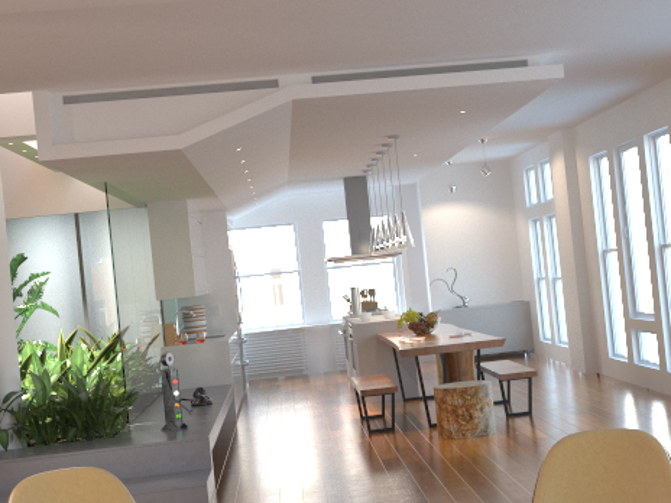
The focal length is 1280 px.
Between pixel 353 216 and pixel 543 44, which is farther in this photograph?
pixel 353 216

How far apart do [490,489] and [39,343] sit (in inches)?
248

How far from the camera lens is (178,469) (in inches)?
345

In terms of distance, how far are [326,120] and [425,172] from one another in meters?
6.60

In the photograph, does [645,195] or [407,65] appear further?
[645,195]

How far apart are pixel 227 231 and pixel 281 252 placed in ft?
9.22

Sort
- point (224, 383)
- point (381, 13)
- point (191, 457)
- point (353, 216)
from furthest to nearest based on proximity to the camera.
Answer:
point (353, 216) > point (224, 383) > point (191, 457) > point (381, 13)

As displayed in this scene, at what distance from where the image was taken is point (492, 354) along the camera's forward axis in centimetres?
1779

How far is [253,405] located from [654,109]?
592 cm

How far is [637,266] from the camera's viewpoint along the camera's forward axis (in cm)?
1217

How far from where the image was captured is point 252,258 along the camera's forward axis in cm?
1835

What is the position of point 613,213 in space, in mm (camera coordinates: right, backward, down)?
(2759, -12530, -381)

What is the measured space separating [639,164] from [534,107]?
1.09 m

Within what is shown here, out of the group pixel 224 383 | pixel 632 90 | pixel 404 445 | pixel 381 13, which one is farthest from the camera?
pixel 224 383

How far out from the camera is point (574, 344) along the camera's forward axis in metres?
14.3

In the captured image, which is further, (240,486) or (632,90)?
(632,90)

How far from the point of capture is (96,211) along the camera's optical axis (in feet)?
45.1

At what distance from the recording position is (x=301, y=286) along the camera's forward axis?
1832cm

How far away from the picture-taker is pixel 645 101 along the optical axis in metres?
11.1

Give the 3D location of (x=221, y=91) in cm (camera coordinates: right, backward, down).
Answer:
(-74, -849, -105)

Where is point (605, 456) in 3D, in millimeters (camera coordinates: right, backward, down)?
(941, -4419, 715)

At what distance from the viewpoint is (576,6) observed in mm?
6933

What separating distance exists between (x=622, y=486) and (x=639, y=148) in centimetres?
749
